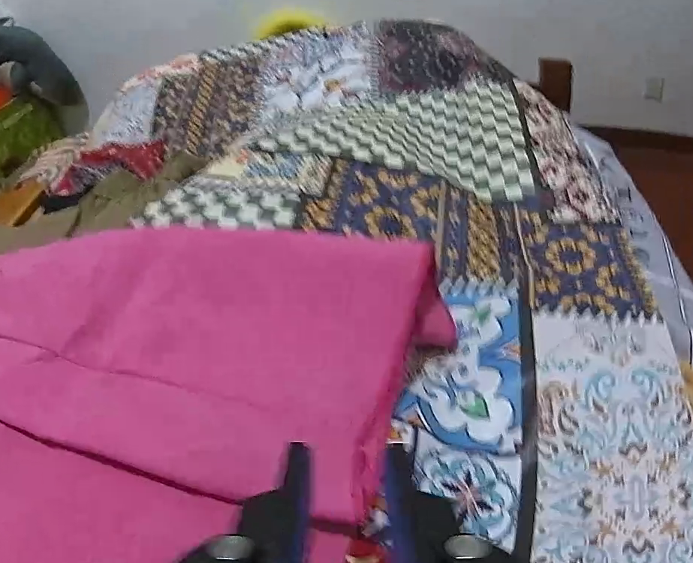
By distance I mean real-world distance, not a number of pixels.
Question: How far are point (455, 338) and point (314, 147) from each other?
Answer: ~0.230 metres

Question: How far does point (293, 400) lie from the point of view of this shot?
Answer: ~0.202 metres

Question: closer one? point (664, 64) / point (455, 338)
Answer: Point (455, 338)

